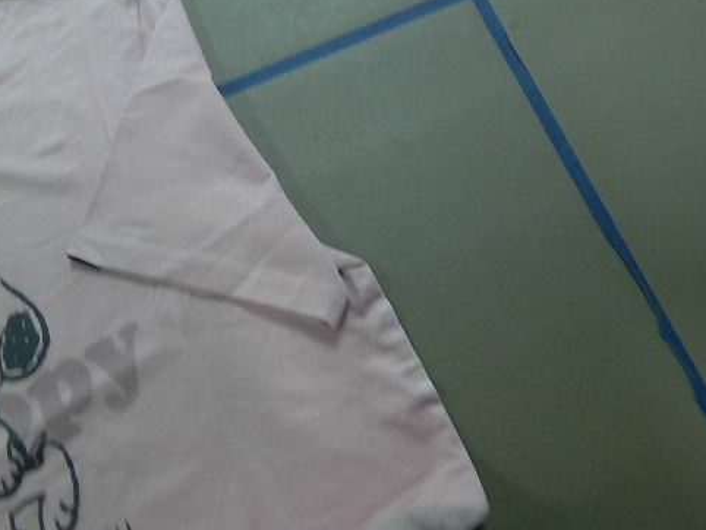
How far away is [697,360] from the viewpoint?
0.407 m

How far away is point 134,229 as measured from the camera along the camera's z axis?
429 mm

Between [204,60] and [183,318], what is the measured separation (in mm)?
176

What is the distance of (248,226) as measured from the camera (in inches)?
16.86

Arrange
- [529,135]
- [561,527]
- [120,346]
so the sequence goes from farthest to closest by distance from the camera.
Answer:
[529,135], [120,346], [561,527]

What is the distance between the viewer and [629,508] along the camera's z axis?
0.388 m

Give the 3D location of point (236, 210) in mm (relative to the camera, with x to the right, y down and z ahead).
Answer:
(-74, -35, 431)

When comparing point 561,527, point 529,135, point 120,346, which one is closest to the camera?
point 561,527

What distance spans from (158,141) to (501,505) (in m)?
0.309

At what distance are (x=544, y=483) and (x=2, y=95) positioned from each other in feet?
1.395

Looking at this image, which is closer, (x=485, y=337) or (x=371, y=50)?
(x=485, y=337)

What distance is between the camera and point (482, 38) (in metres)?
0.456

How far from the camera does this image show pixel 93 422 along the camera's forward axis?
1.318 ft

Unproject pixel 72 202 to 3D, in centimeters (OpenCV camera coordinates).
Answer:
(-18.1, -4.0, 43.3)

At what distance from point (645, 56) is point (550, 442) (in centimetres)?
26.2

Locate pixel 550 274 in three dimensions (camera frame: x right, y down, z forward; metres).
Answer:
(0.122, 0.006, 0.420)

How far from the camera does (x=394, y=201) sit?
432mm

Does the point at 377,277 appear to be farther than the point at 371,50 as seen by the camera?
No

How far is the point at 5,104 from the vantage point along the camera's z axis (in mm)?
450

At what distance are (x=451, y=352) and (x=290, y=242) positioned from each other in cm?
12.0

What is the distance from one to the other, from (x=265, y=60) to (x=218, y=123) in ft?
0.181

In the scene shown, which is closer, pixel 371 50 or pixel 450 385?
pixel 450 385

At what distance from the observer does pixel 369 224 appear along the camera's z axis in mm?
429
